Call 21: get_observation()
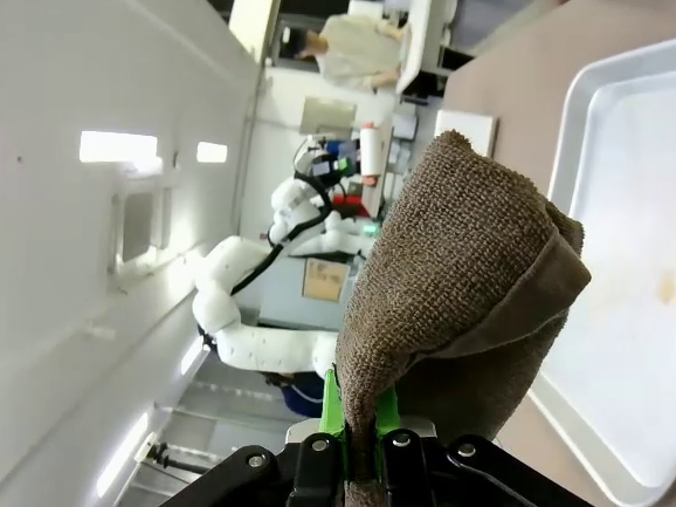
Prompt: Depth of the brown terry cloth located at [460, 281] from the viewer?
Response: I'd estimate 0.11 m.

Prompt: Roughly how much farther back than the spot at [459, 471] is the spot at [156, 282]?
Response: 3.52 m.

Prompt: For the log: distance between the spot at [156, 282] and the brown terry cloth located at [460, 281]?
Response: 3.89 m or so.

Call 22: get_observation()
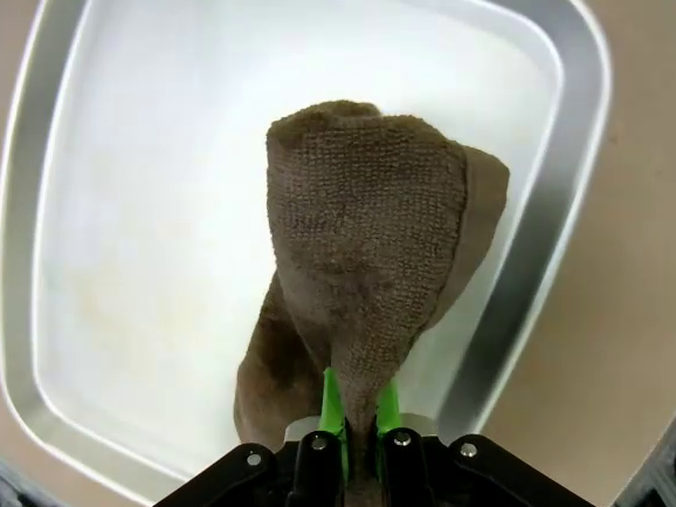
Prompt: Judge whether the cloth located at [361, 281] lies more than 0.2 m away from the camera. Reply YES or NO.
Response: NO

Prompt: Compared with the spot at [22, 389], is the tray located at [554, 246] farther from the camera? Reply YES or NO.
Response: NO

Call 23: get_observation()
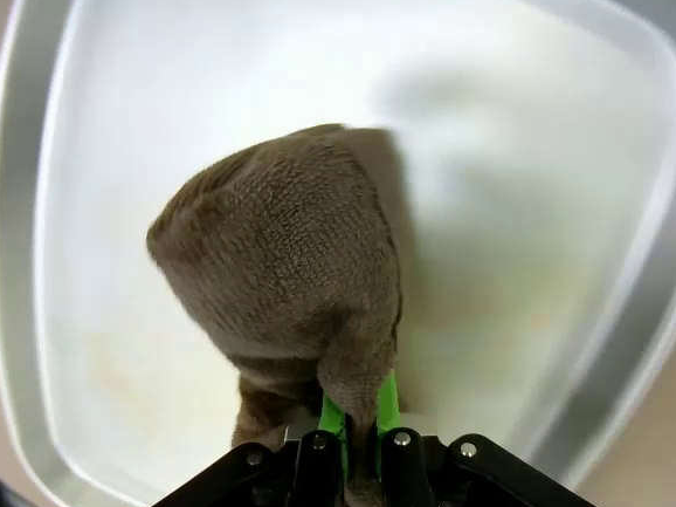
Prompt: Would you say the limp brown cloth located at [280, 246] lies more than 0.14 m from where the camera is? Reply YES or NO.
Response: NO

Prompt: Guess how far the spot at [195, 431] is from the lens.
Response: That's 0.20 m.

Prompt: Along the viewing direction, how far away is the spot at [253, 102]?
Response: Around 0.15 m.

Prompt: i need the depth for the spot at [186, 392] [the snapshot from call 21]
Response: Somewhere near 4.36 m.

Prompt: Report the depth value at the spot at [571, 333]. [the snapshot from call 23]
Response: Roughly 0.15 m from the viewpoint.

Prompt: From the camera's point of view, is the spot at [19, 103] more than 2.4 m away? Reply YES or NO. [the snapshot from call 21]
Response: NO

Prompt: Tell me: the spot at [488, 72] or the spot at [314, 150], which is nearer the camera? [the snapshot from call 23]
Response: The spot at [314, 150] sits closer.

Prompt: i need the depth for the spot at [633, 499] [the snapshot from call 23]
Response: The depth is 0.17 m.

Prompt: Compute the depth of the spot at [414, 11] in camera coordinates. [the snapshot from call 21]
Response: Close to 1.96 m.

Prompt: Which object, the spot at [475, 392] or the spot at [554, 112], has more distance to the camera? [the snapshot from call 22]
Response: It would be the spot at [475, 392].

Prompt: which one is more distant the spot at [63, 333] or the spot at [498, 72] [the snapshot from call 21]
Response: The spot at [63, 333] sits farther back.

